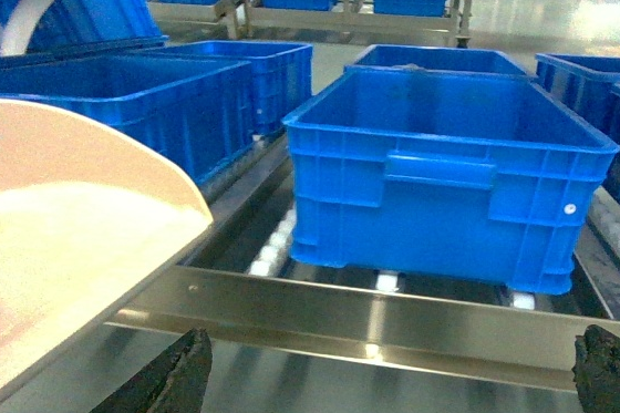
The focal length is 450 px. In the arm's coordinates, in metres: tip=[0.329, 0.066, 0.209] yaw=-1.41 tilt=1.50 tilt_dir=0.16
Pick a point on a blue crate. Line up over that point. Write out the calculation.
Blue crate: at (445, 168)
Spot straight below the gripper: below the image
Offset right in the image ≈ 0.080 m
Offset up in the image ≈ 0.311 m
Image right, in the arm's axes = (cos(yaw), sin(yaw)) = (cos(-1.41), sin(-1.41)) = (0.160, -0.987)
Image up, in the arm's axes = (-sin(yaw), cos(yaw)) = (0.987, 0.160)
Move = offset right × image right + offset up × image up = 0.080 × (0.160, -0.987) + 0.311 × (0.987, 0.160) = (0.320, -0.029) m
Target = tip + move = (0.329, 0.066) + (0.320, -0.029) = (0.649, 0.037) m
Length of the move = √(0.320² + (-0.029)²) = 0.321 m
Lined up before the move (within 0.02 m)? 0.321 ≥ 0.02, so no
